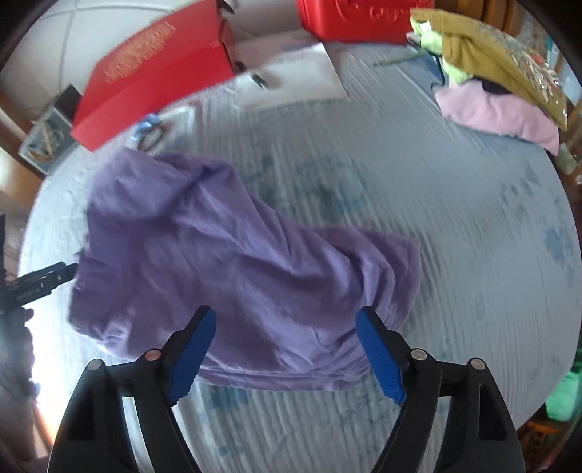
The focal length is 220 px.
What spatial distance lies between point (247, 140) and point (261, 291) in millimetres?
172

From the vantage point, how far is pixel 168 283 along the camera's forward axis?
6.82 inches

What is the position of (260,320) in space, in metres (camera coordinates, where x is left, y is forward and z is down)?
(0.019, 0.160, 0.055)

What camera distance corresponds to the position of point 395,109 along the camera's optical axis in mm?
220

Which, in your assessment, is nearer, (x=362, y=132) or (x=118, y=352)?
(x=118, y=352)

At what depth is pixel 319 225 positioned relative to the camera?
187 mm

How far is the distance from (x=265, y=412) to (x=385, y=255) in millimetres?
158

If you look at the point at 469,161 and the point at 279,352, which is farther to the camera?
the point at 469,161

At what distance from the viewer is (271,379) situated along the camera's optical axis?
15.2 cm

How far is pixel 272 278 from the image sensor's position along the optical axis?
16.4cm

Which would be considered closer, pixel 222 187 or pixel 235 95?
pixel 222 187

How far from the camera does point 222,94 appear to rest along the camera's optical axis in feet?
0.916

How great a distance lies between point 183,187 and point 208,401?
0.191 metres

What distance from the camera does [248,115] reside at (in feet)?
0.816

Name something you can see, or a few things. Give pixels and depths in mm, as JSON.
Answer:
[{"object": "soft purple cotton shirt", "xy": [232, 270], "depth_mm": 169}, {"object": "striped grey cloth", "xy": [455, 237], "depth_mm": 163}]

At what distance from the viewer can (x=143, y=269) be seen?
178 mm

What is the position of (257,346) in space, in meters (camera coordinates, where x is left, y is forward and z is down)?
(0.021, 0.155, 0.075)

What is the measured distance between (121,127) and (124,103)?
0.199 ft
